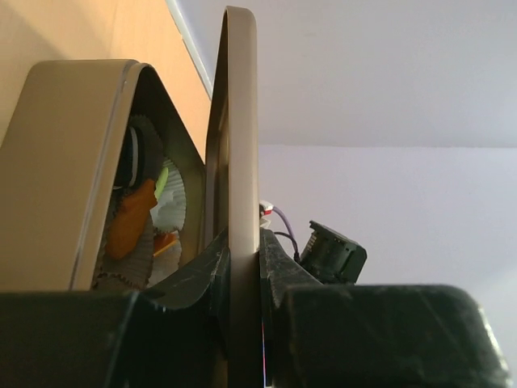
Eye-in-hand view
### To be centred horizontally in the shot, must the orange cookie @ (x=130, y=222) move to the right or to the left?
right

### Does the black cookie @ (x=127, y=162) need moving right or left to be centred horizontally in the frame?
right

### Should the orange cookie @ (x=130, y=222) go down or up in the frame in order to reach the black cookie @ (x=127, y=162)?
up

